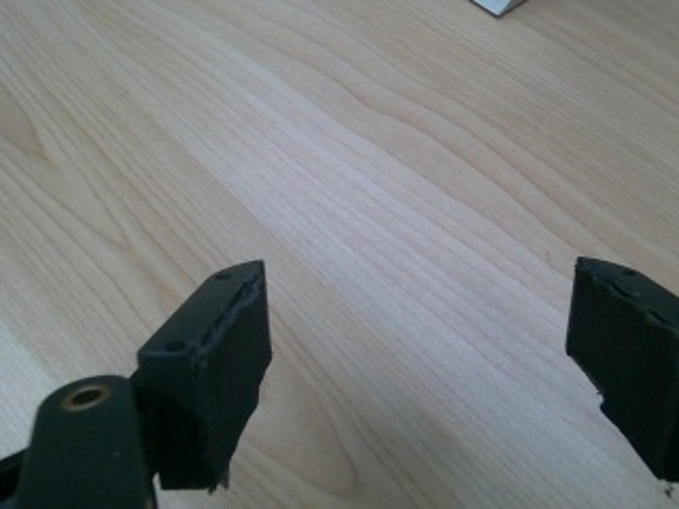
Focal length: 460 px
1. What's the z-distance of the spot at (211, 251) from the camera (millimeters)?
Close to 159 millimeters.
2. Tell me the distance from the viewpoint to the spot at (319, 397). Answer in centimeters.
About 13.8 centimeters.
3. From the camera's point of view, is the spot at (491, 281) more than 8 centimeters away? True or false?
True.
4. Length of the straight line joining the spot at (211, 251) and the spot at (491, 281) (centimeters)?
Best guess: 9.7 centimeters.
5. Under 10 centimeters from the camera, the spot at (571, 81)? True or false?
False.
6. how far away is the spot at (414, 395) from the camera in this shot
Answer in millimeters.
Approximately 139 millimeters.
